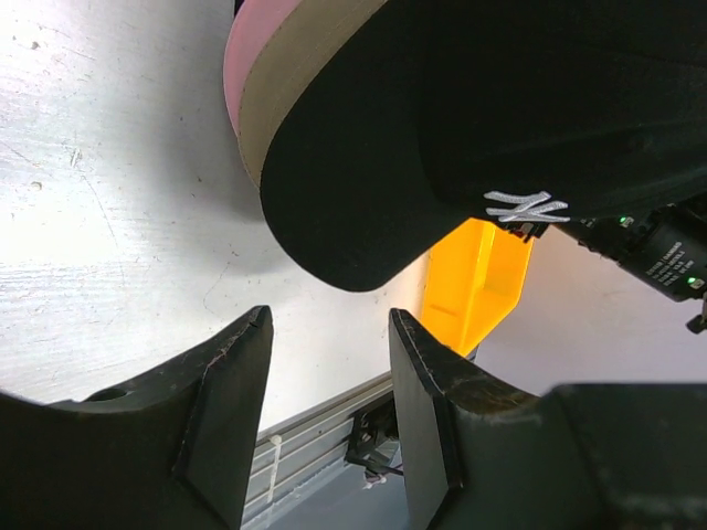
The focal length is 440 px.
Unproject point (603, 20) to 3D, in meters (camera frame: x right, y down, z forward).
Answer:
(0.076, -0.073, 0.126)

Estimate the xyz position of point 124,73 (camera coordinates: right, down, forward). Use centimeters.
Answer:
(-10.3, -9.1, 20.0)

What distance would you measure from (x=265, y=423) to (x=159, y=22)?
295mm

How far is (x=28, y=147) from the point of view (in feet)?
0.587

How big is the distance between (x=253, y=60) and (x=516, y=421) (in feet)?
0.631

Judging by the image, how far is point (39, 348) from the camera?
0.205 meters

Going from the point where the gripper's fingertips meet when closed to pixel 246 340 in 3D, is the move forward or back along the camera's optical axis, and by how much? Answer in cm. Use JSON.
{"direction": "back", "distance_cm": 3.3}

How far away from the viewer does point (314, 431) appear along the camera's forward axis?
17.12 inches

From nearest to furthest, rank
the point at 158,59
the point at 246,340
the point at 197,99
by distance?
1. the point at 246,340
2. the point at 158,59
3. the point at 197,99

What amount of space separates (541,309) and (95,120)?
71.8 centimetres

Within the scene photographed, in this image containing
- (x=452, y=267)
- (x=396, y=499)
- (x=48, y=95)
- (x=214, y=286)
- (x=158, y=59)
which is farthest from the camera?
(x=396, y=499)

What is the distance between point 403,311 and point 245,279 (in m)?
0.182

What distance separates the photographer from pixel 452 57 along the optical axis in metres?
0.154

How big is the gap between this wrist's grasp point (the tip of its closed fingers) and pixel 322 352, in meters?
0.262

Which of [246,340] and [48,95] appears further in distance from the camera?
[48,95]

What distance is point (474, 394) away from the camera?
0.075m

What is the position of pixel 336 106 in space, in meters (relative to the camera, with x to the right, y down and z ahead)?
(-0.004, -0.065, 0.173)

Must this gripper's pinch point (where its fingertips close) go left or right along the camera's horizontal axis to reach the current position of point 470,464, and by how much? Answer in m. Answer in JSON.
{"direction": "right", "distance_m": 0.021}

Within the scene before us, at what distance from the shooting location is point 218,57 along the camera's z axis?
23.6cm

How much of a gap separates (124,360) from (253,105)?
0.518 ft

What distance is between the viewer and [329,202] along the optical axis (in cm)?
19.8

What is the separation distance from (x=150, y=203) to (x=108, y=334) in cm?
7.3

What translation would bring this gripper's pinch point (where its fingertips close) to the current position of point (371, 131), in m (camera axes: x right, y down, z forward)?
(0.016, -0.073, 0.029)

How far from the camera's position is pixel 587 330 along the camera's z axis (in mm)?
701

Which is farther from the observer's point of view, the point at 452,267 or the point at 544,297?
the point at 544,297

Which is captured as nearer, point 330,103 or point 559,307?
point 330,103

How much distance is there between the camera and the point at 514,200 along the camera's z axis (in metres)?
0.186
